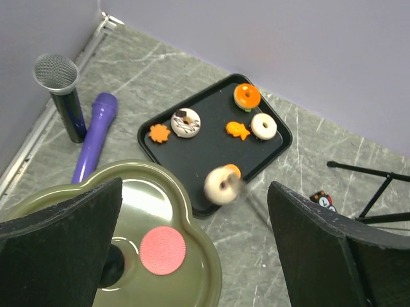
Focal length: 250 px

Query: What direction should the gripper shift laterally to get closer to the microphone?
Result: Left.
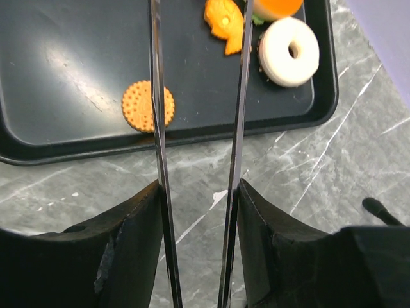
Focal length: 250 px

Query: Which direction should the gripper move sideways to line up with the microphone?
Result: Right.
